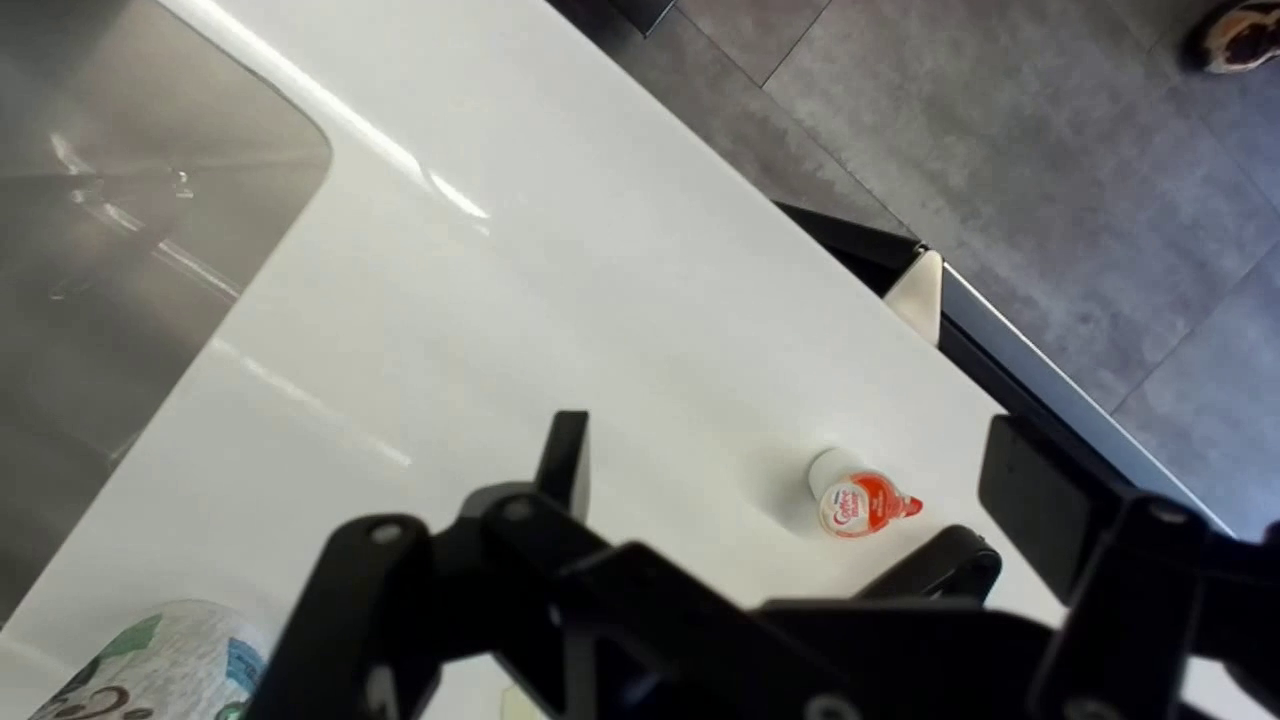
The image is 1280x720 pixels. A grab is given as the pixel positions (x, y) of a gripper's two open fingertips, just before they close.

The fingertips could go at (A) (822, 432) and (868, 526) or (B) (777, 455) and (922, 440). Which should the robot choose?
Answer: A

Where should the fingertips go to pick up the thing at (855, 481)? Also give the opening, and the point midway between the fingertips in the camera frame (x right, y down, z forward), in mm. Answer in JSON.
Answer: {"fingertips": [[811, 532], [876, 437]], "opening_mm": 54, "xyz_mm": [90, 56, 335]}

